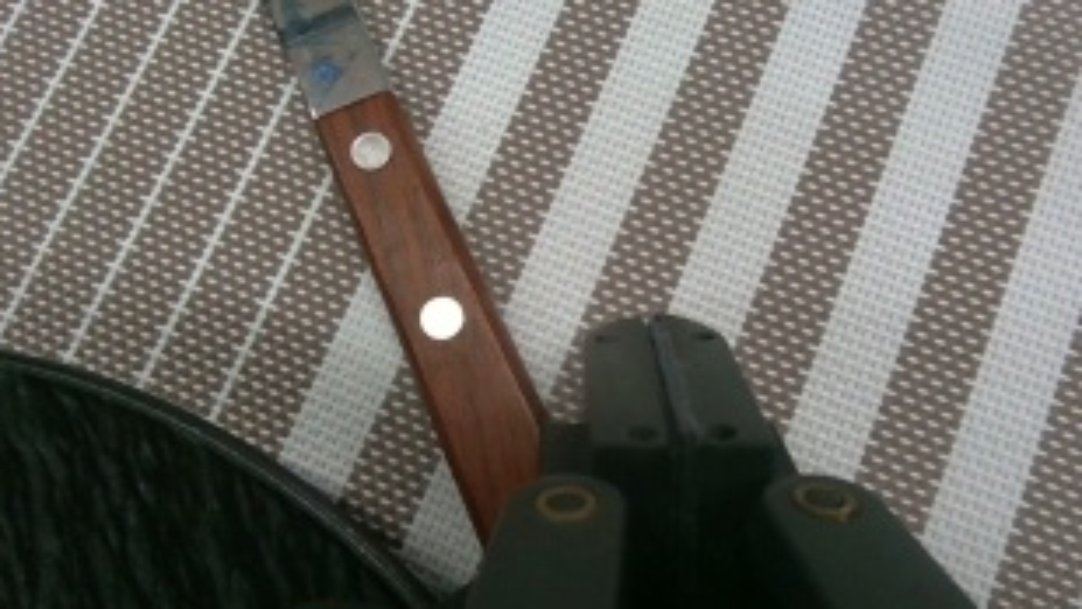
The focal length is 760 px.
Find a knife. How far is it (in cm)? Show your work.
Position in the image: (421, 274)
Edges: (359, 229), (440, 196)
Apparent size = √((440 - 359)² + (229 - 196)²) = 87 px
Physical size ≈ 1.2 cm
Depth = focal length × physical size / apparent size = 760 × 1.2 / 87 = 10.5 cm
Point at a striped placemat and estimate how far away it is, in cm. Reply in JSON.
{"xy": [922, 180], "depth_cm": 11.7}
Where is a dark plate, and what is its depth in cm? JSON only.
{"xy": [26, 530], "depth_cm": 9.6}
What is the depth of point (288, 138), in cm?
12.3
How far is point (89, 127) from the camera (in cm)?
12.5
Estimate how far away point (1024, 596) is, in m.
0.106
